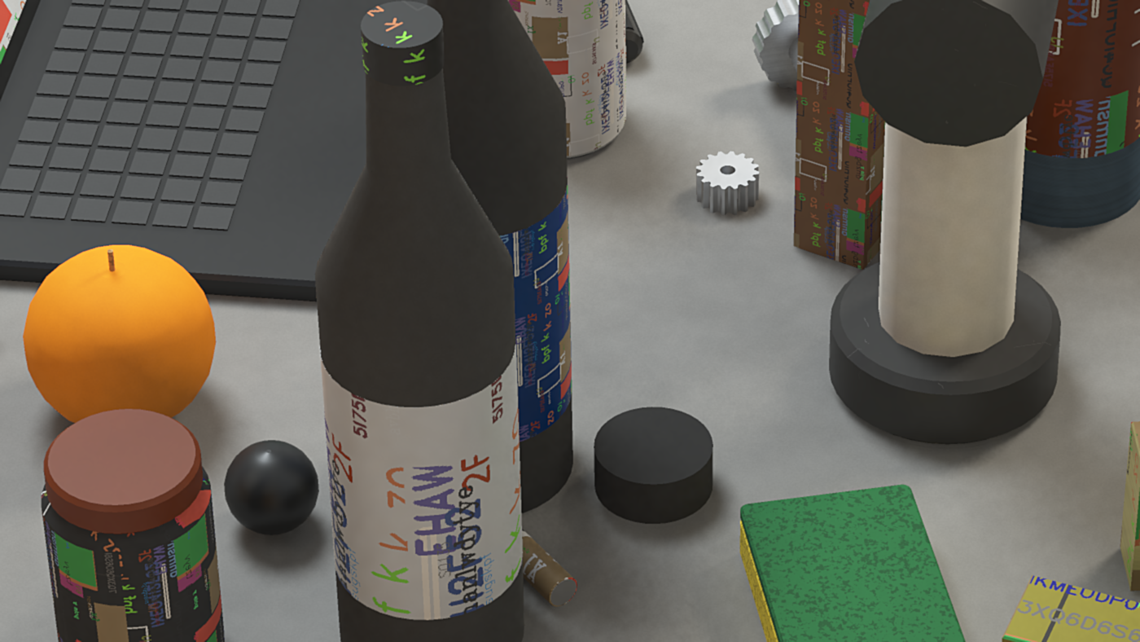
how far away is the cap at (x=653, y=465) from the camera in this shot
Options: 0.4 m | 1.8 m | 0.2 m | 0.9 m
1.8 m

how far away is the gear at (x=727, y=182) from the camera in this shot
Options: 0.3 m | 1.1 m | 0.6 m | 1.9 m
1.9 m

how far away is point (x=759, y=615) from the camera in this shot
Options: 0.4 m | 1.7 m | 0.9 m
1.7 m

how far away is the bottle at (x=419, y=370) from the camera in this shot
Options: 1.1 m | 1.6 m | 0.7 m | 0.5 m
1.6 m

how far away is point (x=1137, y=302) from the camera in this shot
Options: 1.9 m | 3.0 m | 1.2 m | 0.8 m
1.9 m

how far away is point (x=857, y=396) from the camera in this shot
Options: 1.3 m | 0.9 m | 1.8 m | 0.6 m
1.8 m

